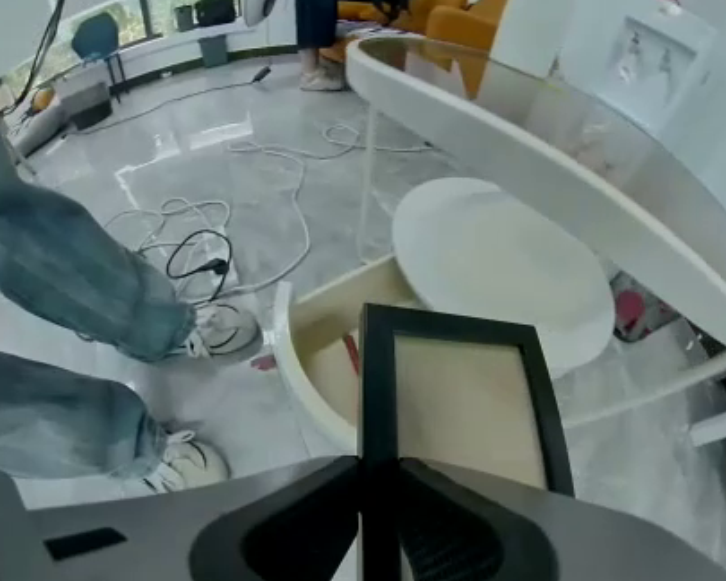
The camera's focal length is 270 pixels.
Please report the distance between the lens and the point at (409, 416). Use mm.
112
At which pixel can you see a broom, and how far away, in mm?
can't see any broom
Find the drawer. Give the pixel, then the depth in mm.
(309, 355), 406mm
